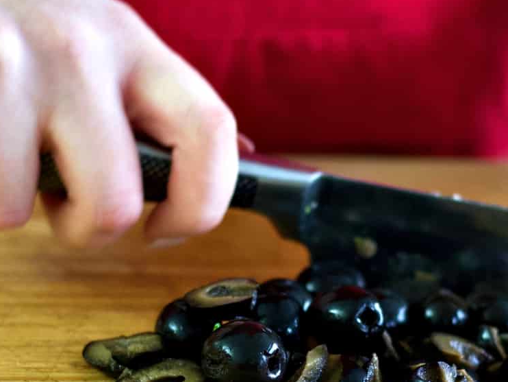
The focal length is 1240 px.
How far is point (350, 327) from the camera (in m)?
0.325
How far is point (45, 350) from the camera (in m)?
0.338
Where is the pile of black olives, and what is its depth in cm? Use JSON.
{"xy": [385, 358], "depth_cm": 33.2}
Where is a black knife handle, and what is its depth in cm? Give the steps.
Pixel: (151, 176)
Endpoints: (40, 168), (257, 184)
Apparent size = √((257 - 40)² + (184 - 168)²) = 218 px
Physical size ≈ 6.2 cm
Depth = focal length × physical size / apparent size = 1240 × 6.2 / 218 = 35.3 cm
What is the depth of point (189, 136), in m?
0.339
